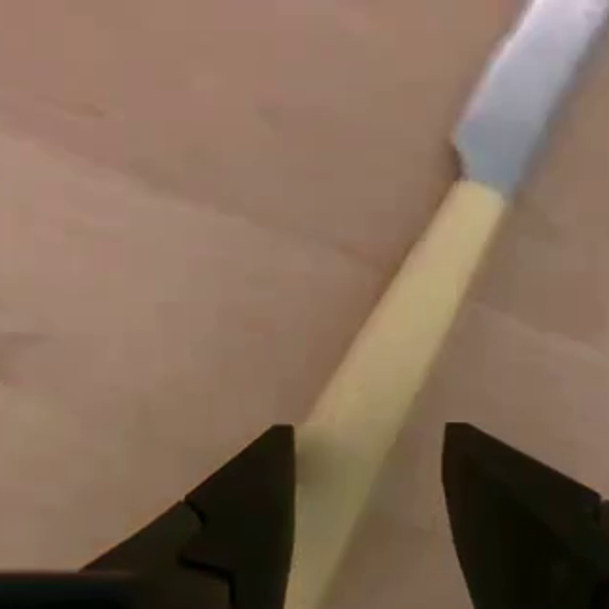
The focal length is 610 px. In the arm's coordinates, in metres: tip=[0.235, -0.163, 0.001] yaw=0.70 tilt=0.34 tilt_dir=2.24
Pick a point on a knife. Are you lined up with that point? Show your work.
Knife: pixel (410, 330)
Spot straight below the gripper: (364, 442)
Gap right in the picture ≈ 0.009 m
Gap up in the picture ≈ 0.020 m
Picture right, in the arm's axes = (cos(yaw), sin(yaw)) = (cos(0.70), sin(0.70)) = (0.765, 0.644)
Picture up, in the arm's axes = (-sin(yaw), cos(yaw)) = (-0.644, 0.765)
Move = gap right × picture right + gap up × picture up = 0.009 × (0.765, 0.644) + 0.020 × (-0.644, 0.765) = (-0.006, 0.021) m
Goal = tip + move = (0.235, -0.163) + (-0.006, 0.021) = (0.229, -0.142) m
Distance to move = √((-0.006)² + 0.021²) = 0.022 m
Lined up (within 0.02 m)? 0.022 ≥ 0.02, so no
